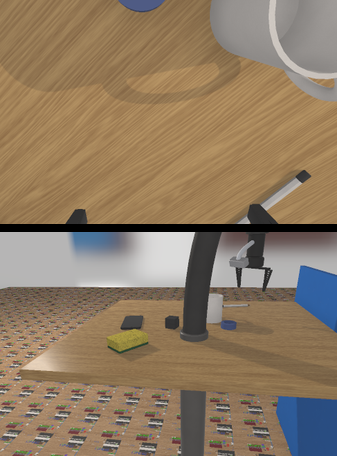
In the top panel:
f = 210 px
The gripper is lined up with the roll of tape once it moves 19 mm left and 118 mm up.
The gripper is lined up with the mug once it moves 118 mm right and 108 mm up.
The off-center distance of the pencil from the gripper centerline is 146 mm right.
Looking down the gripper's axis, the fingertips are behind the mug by 98 mm.
